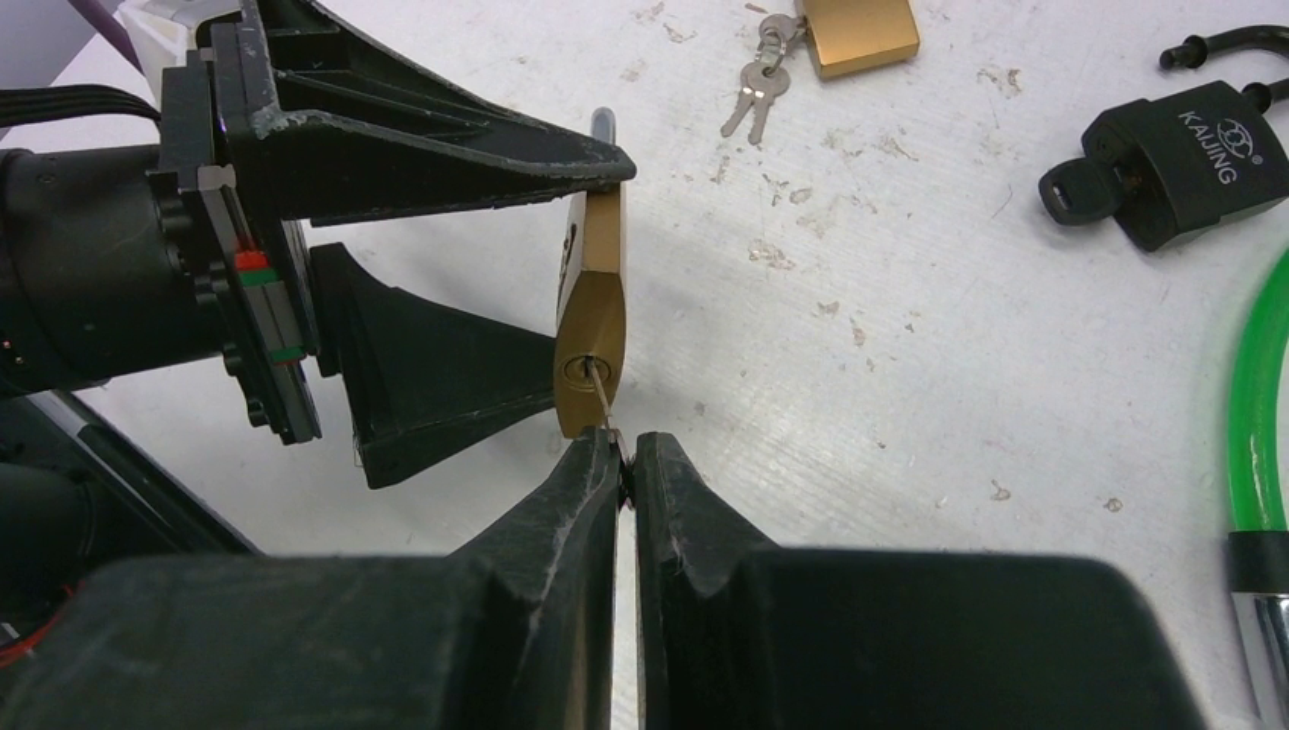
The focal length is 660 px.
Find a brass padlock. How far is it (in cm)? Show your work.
Position in the image: (593, 289)
Edges: (558, 309), (625, 313)
Apparent span = sqrt((625 - 558)^2 + (313 - 309)^2) = 67 px
Real span ≈ 1.6 cm
Distance = focal length * real span / apparent span = 660 * 1.6 / 67 = 15.8 cm
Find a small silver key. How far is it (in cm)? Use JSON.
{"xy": [763, 87], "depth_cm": 31.4}
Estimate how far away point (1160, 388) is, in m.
0.241
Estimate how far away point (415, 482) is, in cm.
28.8
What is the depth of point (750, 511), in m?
0.256
